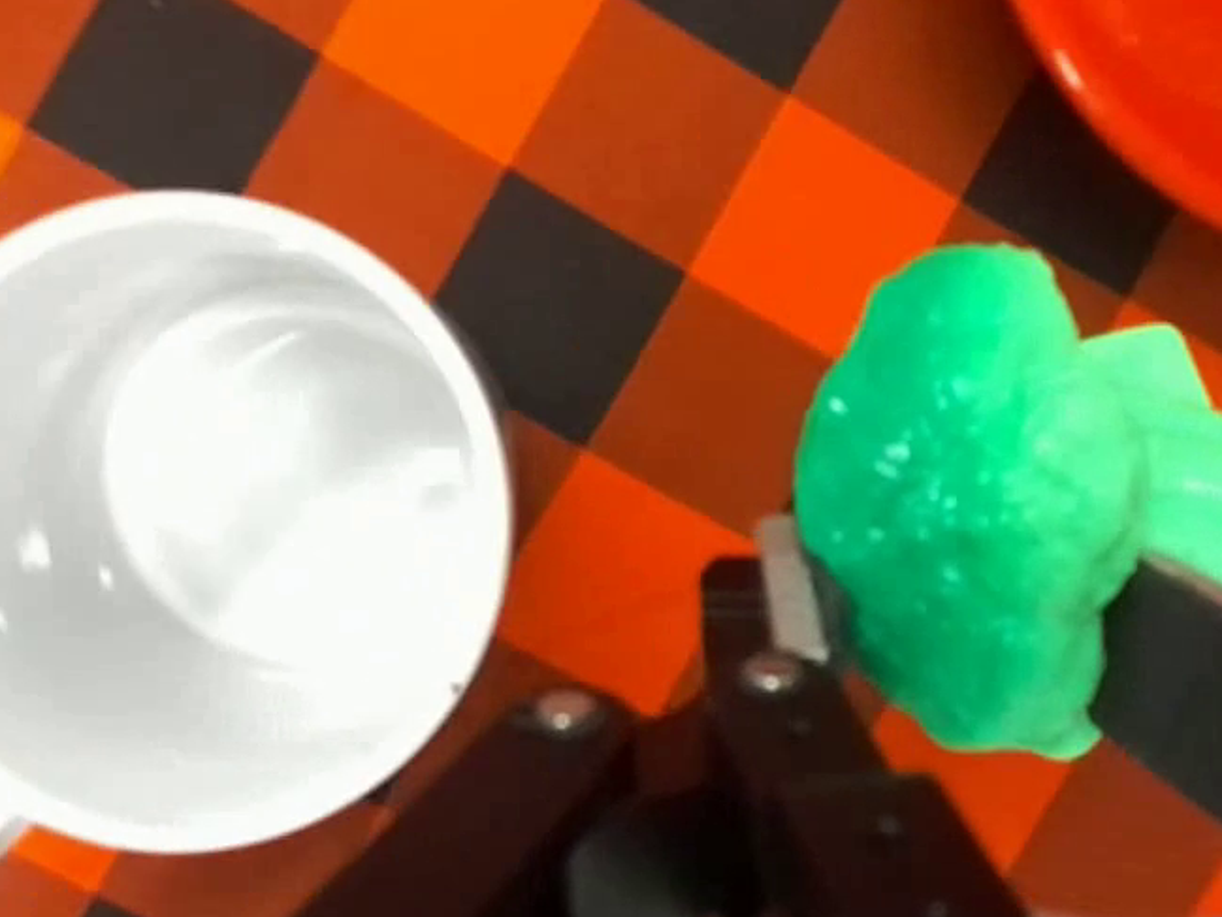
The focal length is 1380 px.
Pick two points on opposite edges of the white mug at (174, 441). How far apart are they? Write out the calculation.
Physical span: about 9.5 cm
Edges: (173, 191), (177, 853)
Span in the image = sqrt((177 - 173)^2 + (853 - 191)^2) = 662 px
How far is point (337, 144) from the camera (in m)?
0.276
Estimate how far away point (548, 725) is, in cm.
11.7
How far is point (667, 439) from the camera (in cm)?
28.6
